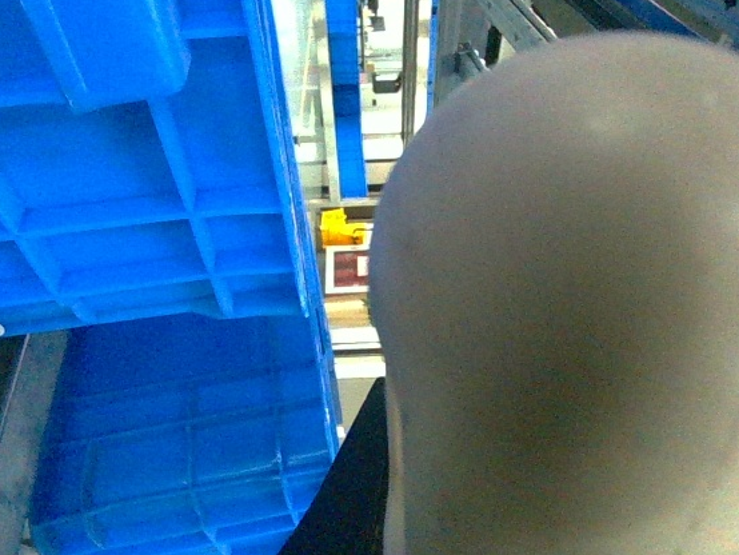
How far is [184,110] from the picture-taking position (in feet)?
0.436

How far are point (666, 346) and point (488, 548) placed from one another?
32 millimetres

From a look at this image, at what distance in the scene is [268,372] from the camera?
33.4 centimetres

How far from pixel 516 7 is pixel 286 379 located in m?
0.647

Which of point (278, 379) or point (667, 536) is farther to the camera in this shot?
point (278, 379)

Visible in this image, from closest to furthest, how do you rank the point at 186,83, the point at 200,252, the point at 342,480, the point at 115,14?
the point at 342,480
the point at 115,14
the point at 186,83
the point at 200,252

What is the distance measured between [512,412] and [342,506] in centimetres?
3.1

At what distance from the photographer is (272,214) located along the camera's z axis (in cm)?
16.0

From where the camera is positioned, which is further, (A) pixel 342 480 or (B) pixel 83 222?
(B) pixel 83 222

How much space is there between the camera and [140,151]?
14.2 centimetres

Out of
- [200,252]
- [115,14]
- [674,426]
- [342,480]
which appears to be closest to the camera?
[674,426]

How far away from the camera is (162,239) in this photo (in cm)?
16.5

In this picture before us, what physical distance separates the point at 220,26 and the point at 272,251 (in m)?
0.072

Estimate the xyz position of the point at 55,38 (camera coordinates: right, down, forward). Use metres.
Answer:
(-0.057, -0.044, 0.100)

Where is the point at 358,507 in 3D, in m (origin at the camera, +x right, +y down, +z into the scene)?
(-0.001, 0.032, 0.075)

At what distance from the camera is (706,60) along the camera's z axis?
0.182 ft

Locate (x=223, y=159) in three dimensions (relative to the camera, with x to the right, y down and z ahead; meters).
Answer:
(-0.039, -0.032, 0.146)

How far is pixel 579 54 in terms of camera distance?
2.31 inches

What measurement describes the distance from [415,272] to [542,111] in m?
0.022

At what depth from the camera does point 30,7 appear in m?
0.098

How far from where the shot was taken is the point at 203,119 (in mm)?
136
